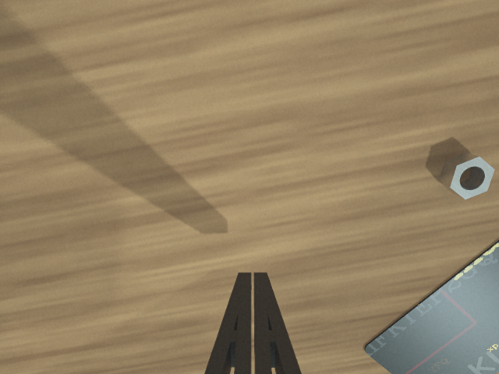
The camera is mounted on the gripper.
Input: In which direction and by how much should the end effector translate sideways to align with the nut? Reply in plain English.
Output: The lateral shift required before the jaws line up with the nut is 7.6 cm to the right.
Input: How far is the card from where the fingertips are? Reply in plain English.
Output: From the end effector fingertips to the card it is 8.9 cm.
Input: If I want the fingers aimed exactly at the point at [444, 186], how do I shift them without going forward? Reply in plain English.
Output: Aiming the tool tip at the point at [444, 186] without moving forward requires 6.8 cm to the right and 2.7 cm up.
